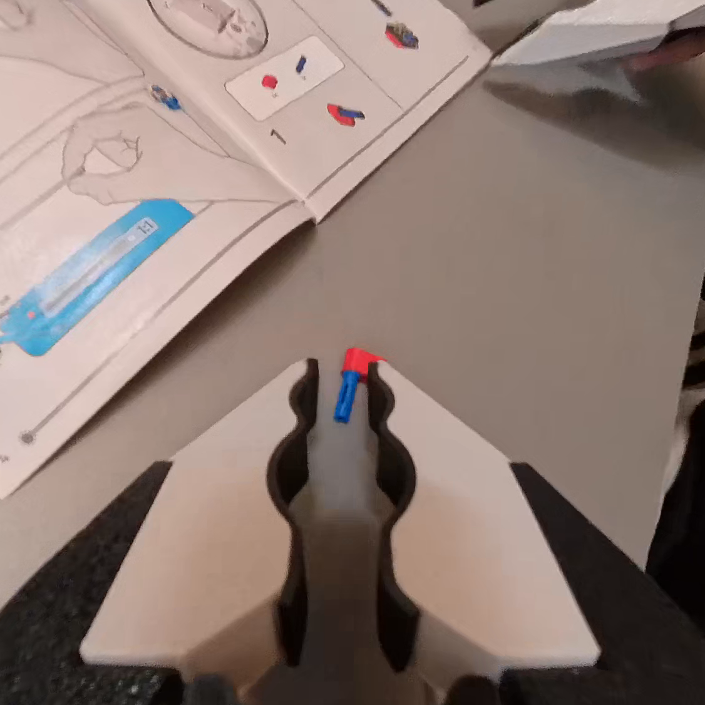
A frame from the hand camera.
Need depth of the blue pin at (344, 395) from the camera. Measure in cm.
about 15.9 cm

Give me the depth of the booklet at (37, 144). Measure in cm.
about 13.5 cm

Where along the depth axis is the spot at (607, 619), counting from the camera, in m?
about 0.064 m

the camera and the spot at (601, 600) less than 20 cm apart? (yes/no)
yes

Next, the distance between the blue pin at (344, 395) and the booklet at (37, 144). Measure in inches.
about 4.1 in

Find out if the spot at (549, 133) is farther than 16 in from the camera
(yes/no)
no

